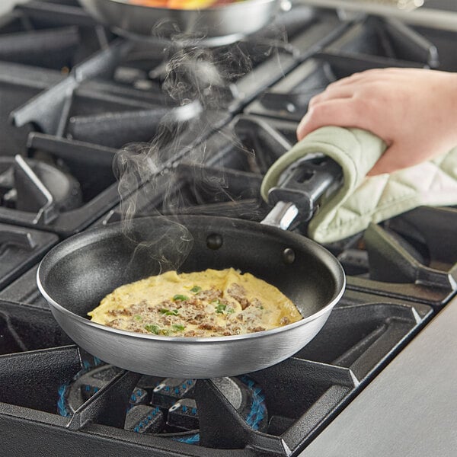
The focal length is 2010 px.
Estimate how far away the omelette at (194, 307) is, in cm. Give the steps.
Edge pixels: (88, 316), (296, 307)
True span ≈ 14.1 cm
Span in the image = √((296 − 88)² + (316 − 307)²) = 208 px
Depth = focal length × true span / span in the image = 2010 × 14.1 / 208 = 136.3 cm
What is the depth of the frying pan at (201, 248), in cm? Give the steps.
Edge pixels: (36, 285), (346, 285)
True span ≈ 21.3 cm
Span in the image = 346 − 36 = 310 px
Depth = focal length × true span / span in the image = 2010 × 21.3 / 310 = 138.1 cm
